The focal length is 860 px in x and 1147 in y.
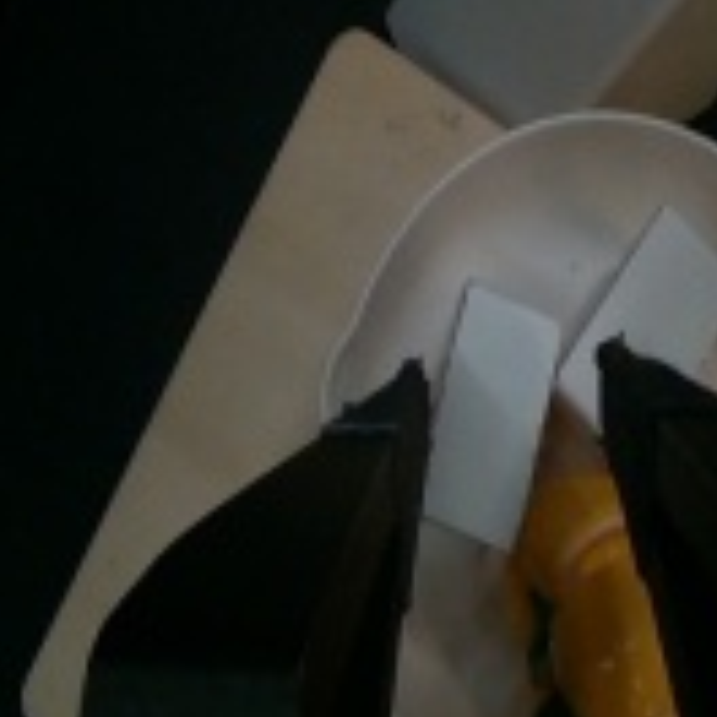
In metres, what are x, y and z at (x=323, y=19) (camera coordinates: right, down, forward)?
(-0.016, -0.115, 0.380)

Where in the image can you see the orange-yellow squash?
[589,616]

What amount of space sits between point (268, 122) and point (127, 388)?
10.3 cm

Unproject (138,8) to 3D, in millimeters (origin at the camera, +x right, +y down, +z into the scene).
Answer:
(-98, -119, 388)

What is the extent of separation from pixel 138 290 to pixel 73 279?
2.8cm

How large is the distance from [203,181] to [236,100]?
0.031m

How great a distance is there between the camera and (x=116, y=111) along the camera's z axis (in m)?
0.384

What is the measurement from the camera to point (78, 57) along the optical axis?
38.9cm

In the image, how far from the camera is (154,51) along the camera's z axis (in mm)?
385

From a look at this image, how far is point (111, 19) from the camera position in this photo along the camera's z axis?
1.277 feet

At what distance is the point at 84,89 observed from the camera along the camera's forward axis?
1.269ft

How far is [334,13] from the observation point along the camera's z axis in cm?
38.0

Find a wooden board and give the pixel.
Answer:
(263, 323)

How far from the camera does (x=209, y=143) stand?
378 mm

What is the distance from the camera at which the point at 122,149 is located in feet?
1.253
